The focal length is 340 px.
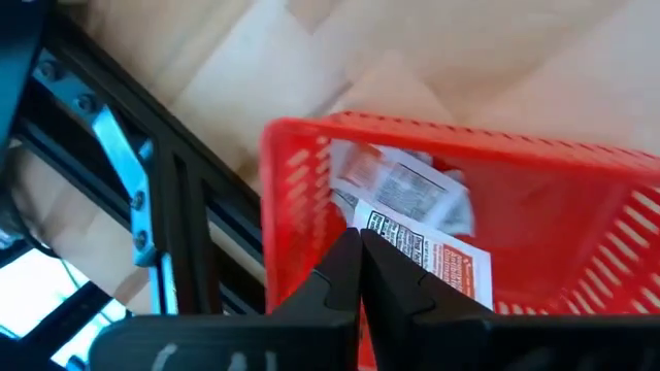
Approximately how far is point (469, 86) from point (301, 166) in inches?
3.14

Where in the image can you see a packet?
(438, 262)

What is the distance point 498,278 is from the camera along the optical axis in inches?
6.58

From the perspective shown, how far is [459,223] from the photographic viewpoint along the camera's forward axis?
149 millimetres

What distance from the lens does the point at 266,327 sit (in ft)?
0.111

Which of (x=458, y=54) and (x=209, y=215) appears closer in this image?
(x=458, y=54)

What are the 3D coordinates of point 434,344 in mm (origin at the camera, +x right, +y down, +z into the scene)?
(15, 24, 50)

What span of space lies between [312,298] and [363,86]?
0.369 ft

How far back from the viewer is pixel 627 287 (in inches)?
5.30

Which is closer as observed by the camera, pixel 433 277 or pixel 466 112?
pixel 433 277

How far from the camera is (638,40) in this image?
0.122 m

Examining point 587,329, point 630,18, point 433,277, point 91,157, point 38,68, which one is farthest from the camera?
point 91,157

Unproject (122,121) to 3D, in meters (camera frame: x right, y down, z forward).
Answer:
(-0.099, -0.031, 0.155)

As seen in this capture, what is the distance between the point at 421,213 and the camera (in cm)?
14.5

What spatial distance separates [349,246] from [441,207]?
71mm

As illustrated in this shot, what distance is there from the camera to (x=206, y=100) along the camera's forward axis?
6.71 inches

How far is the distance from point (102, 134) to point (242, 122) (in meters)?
0.065

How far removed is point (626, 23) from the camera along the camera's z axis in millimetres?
120
